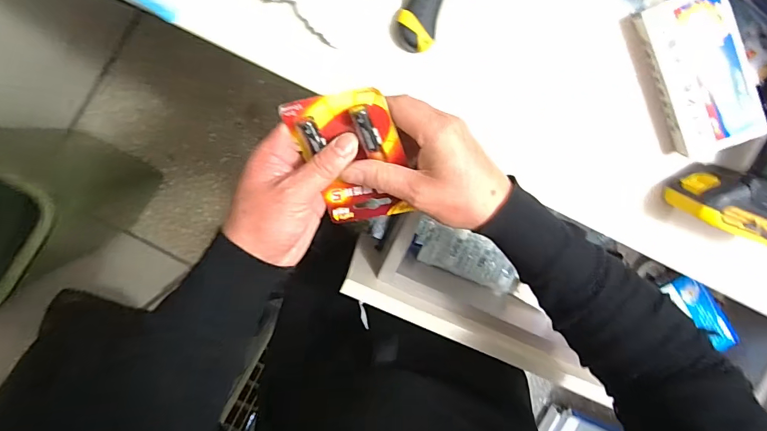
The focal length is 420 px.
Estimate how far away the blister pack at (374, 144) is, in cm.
33.6
